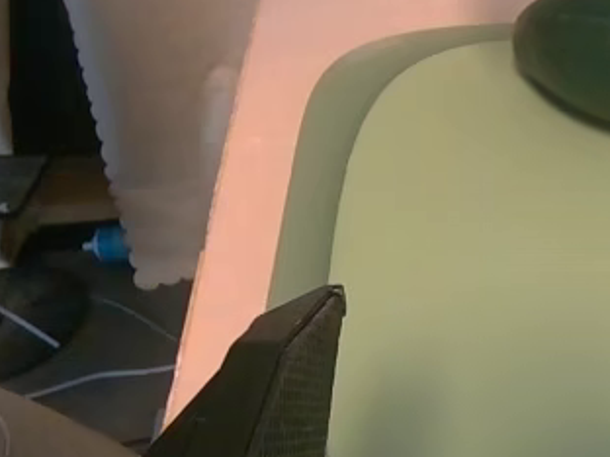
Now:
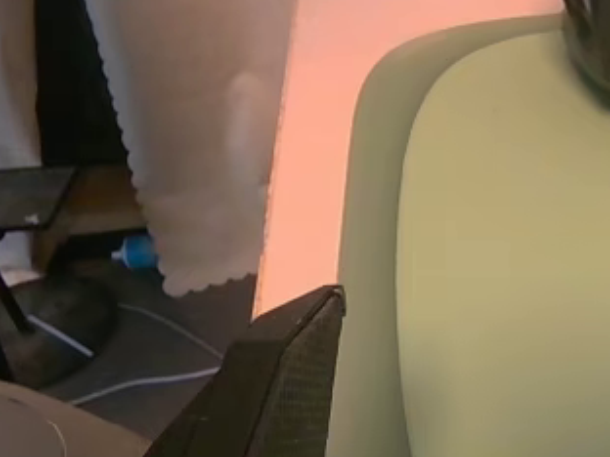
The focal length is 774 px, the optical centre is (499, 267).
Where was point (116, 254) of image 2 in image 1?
[87, 245]
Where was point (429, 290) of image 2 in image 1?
[359, 289]
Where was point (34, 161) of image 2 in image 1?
[5, 149]
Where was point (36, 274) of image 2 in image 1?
[4, 263]
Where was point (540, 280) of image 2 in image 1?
[469, 283]
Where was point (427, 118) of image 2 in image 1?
[374, 121]
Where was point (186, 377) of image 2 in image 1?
[153, 371]
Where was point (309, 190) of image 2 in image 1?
[253, 188]
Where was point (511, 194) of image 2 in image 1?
[448, 198]
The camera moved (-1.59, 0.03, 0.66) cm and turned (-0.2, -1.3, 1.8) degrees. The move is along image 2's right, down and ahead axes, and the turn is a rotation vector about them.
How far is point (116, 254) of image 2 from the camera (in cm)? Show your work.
Same point in image 1: (87, 245)
Lens distortion: small
With the camera's turn undone = (87, 245) rotated by (0.2, 1.3, -1.8) degrees = (109, 255)
Disparity in x = 109 - 116 = -7 px, too small to triangulate
Estimated depth ≈ 126.8 cm
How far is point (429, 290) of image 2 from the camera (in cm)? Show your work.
Same point in image 1: (359, 289)
Lens distortion: small
With the camera's turn undone = (359, 289) rotated by (0.2, 1.3, -1.8) degrees = (378, 290)
Disparity in x = 378 - 429 = -51 px
Pixels from centre = 378 - 499 = -121 px
Depth = (focal length · move right - pixels from centre · move ahead) / disparity = (774 · (-1.59) - (-121) · 0.66) / (-51) = (-1230.66 - (-79.86)) / (-51) = -1150.8 / (-51) = 22.6 cm
